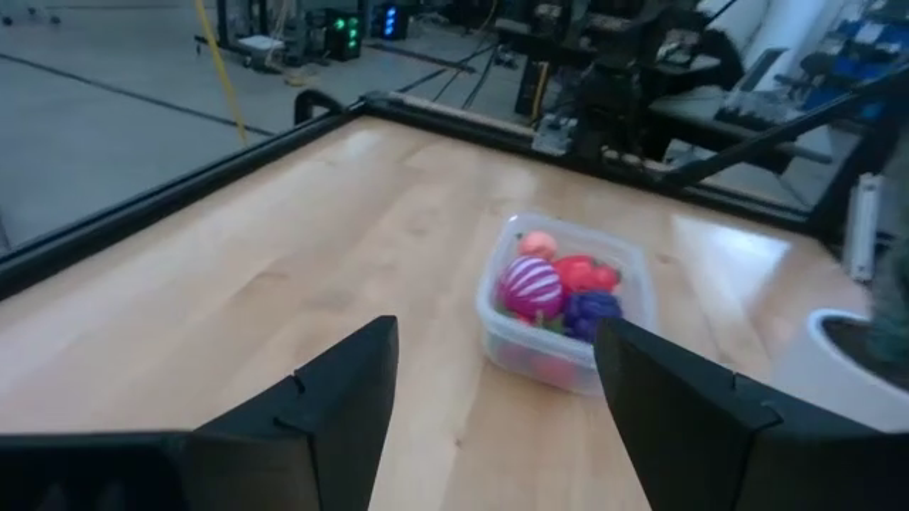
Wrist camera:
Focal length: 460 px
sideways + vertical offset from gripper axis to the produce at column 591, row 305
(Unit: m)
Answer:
Right: 0.086 metres, down: 0.090 metres
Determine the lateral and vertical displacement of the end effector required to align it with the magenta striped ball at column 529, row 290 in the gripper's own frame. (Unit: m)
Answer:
Right: 0.041 metres, down: 0.081 metres
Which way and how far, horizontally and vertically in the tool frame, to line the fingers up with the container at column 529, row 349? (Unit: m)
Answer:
Right: 0.036 metres, down: 0.102 metres
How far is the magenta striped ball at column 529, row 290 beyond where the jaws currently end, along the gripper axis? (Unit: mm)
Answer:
215 millimetres
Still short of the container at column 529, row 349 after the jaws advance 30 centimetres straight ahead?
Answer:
No
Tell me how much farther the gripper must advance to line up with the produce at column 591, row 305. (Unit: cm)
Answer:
20.7 centimetres
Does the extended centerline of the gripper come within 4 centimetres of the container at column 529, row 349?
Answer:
No
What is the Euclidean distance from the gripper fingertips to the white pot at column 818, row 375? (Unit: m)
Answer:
0.298 metres
